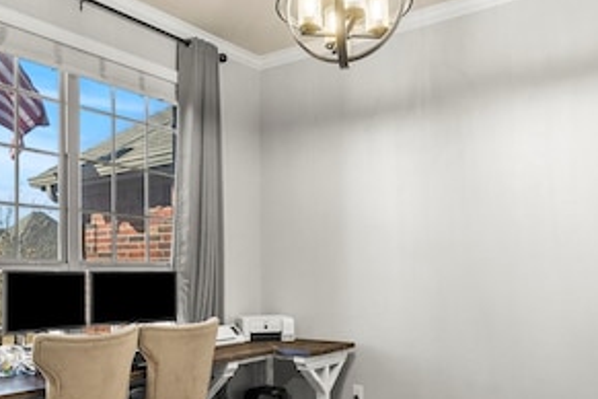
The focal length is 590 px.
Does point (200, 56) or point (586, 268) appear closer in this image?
point (586, 268)

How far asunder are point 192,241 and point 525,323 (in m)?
2.16

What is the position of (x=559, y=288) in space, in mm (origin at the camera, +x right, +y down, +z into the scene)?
(1486, 519, 3339)

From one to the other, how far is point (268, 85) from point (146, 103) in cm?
114

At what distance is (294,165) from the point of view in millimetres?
4552

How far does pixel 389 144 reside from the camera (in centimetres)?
410

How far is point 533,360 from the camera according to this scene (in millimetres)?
3370

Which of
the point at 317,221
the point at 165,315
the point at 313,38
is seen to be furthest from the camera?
the point at 317,221

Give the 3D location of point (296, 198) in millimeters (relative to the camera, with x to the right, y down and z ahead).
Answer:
(-17, 10, 4504)

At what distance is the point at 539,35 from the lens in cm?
359

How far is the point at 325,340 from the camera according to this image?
4.19m

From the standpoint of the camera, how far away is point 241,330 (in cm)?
411

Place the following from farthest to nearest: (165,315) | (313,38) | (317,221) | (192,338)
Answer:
(317,221), (165,315), (192,338), (313,38)

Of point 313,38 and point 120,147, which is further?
point 120,147

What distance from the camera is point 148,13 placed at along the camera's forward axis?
3950mm

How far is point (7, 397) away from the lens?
2.29 meters

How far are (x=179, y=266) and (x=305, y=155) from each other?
1.28 metres

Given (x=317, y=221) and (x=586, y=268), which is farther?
(x=317, y=221)

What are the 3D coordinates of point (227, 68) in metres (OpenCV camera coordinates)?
(-0.54, -0.95, 4.58)

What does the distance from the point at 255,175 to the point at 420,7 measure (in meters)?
1.69

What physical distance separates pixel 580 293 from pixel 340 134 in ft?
6.33

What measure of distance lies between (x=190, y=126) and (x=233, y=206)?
726 mm

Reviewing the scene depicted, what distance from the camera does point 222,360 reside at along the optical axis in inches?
134
